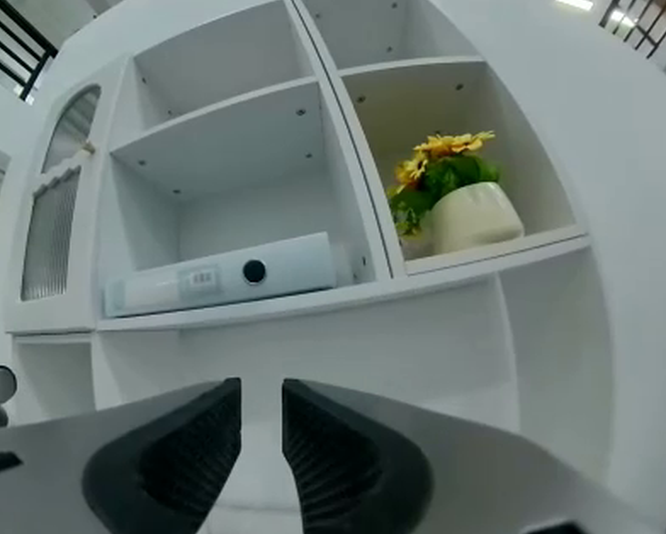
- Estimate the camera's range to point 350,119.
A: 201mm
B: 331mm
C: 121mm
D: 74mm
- B
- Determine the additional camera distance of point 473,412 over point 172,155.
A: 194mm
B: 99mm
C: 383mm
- B
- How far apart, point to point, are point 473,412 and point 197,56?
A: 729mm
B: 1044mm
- B
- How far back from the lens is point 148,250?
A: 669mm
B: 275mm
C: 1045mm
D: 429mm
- D
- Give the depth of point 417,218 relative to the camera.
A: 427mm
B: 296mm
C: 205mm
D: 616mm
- A
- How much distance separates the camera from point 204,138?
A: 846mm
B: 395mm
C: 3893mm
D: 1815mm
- B
